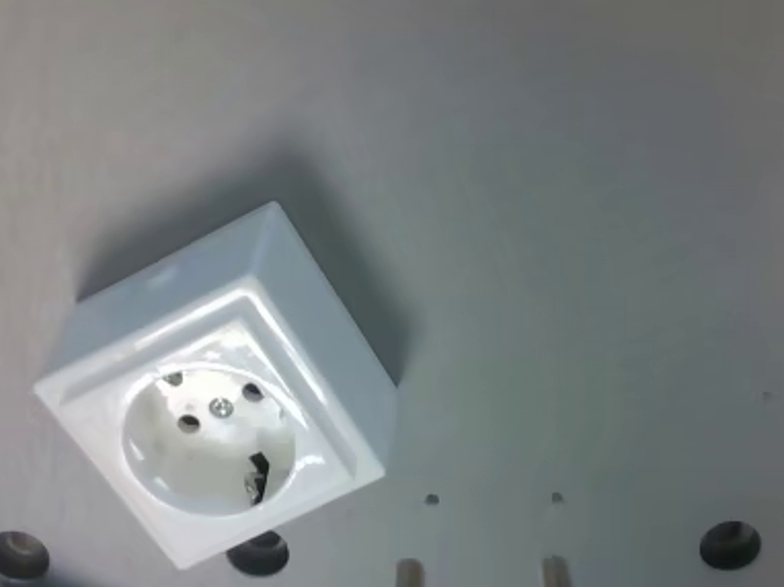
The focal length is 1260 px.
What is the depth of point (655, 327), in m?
0.331
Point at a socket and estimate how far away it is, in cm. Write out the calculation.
Position in the image: (218, 384)
Edge pixels: (93, 461), (355, 324)
Span in the image = √((355 − 93)² + (461 − 324)²) = 296 px
Actual span ≈ 7.2 cm
Distance from the camera = focal length × actual span ÷ span in the image = 1260 × 7.2 ÷ 296 = 30.6 cm
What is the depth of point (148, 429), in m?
0.301
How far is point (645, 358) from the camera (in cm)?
33.5
